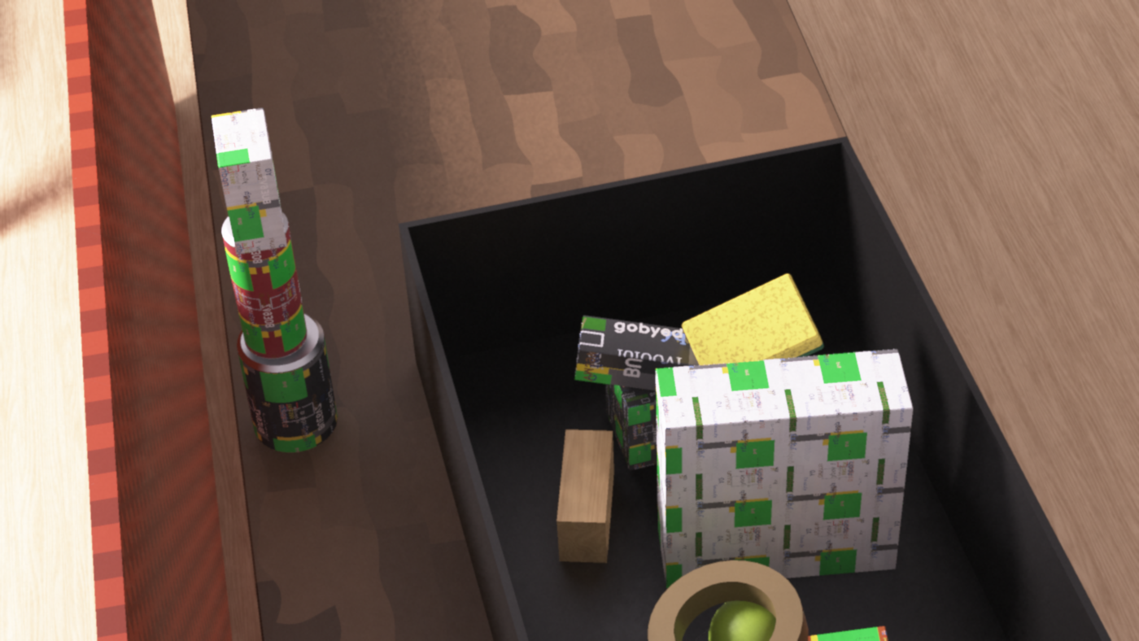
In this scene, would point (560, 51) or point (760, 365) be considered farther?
point (560, 51)

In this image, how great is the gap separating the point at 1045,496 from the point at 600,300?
2.897ft

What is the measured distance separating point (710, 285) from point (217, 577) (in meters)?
0.77

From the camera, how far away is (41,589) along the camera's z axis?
259.6 centimetres

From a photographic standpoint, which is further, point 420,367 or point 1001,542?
point 420,367

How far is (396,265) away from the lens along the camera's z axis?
2076 millimetres

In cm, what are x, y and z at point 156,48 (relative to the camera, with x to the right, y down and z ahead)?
(-56.2, -37.0, 298.9)

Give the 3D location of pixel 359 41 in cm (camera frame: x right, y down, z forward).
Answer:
(-22.2, -29.5, 231.9)

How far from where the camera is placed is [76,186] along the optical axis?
180.0 cm

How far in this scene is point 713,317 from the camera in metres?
1.79

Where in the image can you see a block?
[586, 496]

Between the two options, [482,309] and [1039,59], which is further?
[1039,59]

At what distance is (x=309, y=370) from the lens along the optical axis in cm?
185.0

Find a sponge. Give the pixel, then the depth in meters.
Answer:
(755, 327), 1.775 meters

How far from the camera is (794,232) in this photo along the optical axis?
1981mm

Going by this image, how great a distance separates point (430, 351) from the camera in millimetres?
1801

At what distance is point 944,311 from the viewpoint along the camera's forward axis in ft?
9.40

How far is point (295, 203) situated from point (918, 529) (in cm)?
70.2

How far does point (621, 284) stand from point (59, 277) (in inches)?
48.83
